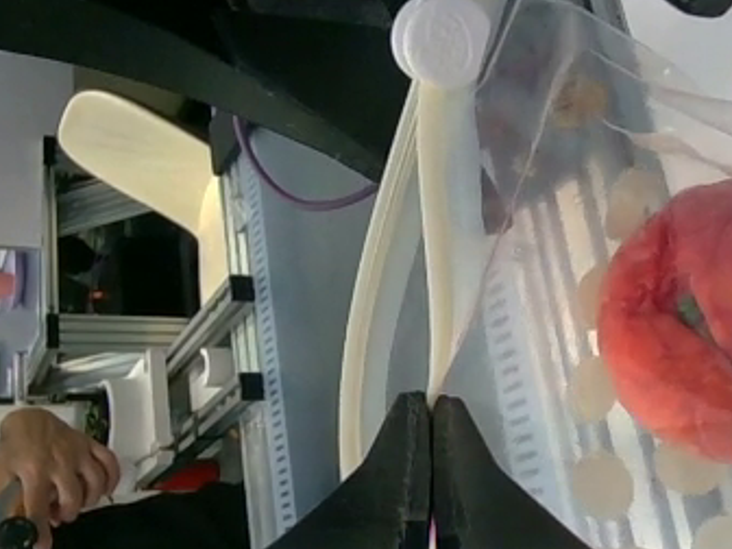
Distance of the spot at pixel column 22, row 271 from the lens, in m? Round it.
2.58 meters or so.

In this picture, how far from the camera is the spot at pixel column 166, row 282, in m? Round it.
Around 2.98 meters.

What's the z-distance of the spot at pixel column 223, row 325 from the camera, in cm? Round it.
Close to 96 centimeters.

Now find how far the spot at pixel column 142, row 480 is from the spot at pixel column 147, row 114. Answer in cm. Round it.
Somewhere around 107 centimeters.

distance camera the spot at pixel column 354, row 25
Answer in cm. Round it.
22 centimeters from the camera.

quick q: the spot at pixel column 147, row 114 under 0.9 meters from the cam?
No.

